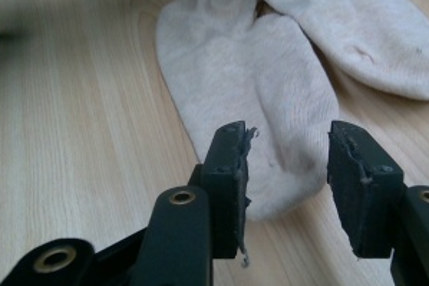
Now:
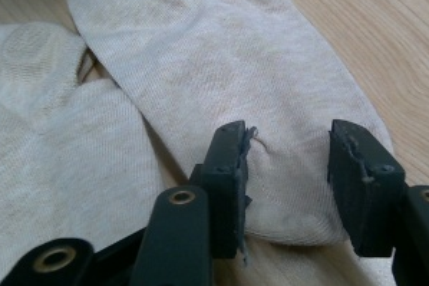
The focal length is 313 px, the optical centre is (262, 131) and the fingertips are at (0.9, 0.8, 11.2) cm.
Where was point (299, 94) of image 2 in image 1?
[394, 29]
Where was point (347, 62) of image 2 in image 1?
out of view
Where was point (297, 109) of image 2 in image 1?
[393, 37]
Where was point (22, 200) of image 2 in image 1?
[229, 72]
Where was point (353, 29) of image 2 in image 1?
out of view
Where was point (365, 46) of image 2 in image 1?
out of view
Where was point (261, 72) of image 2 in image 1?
[369, 17]
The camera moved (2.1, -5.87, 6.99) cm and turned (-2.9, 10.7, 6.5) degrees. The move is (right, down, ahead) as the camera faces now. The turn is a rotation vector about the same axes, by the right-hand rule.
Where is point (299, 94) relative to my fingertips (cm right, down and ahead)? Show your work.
Match in image 1: (394, 29)
Lens distortion: small
Without the rotation = (394, 29) rotated by (2.9, -10.7, -6.5) degrees = (319, 7)
Disparity in y = 7 - 94 = -87 px
Pixels from centre = 7 - 131 = -124 px
Depth = (focal length * move down - pixels from centre * move ahead) / disparity = (313 * (-5.87) - (-124) * 6.99) / (-87) = (-1837.31 - (-866.76)) / (-87) = -970.55 / (-87) = 11.2 cm
Right of the camera = (x - centre x) * depth / focal length = (299 - 262) * 11.2 / 313 = 1.3 cm
Down from the camera = (y - centre y) * depth / focal length = (94 - 131) * 11.2 / 313 = -1.3 cm
From the fingertips = (right, down, depth) - fingertips = (1.3, -1.3, 11.2) - (0.9, 0.8, 11.2) = (0.4, -2.1, 0.0) cm
Between the fingers? no
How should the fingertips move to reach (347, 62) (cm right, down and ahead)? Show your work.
Match in image 1: out of view, so can't triangulate
Depth: about 13.3 cm
Right of the camera = (x - centre x) * depth / focal length = (347 - 262) * 13.3 / 313 = 3.6 cm
Down from the camera = (y - centre y) * depth / focal length = (62 - 131) * 13.3 / 313 = -2.9 cm
From the fingertips = (right, down, depth) - fingertips = (3.6, -2.9, 13.3) - (0.9, 0.8, 11.2) = (2.7, -3.7, 2.1) cm
Between the fingers? no
